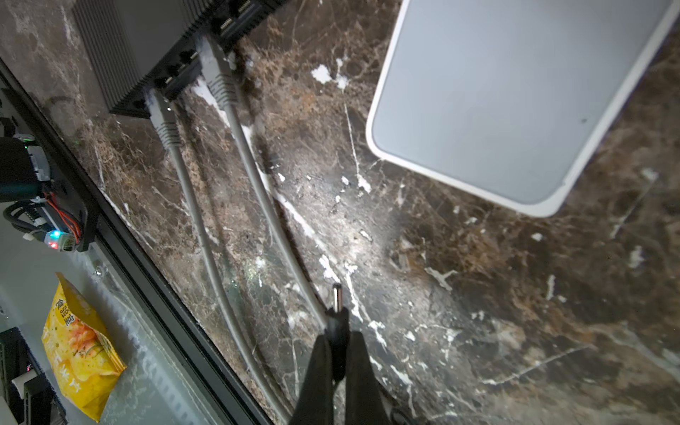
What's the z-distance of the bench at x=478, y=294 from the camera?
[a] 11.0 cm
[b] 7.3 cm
[a]

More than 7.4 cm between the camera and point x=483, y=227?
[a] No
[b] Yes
[b]

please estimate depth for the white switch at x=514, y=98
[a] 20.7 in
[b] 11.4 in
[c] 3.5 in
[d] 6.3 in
[c]

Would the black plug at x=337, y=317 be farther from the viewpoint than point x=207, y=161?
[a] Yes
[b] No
[b]

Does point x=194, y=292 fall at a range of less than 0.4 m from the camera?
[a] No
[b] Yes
[b]

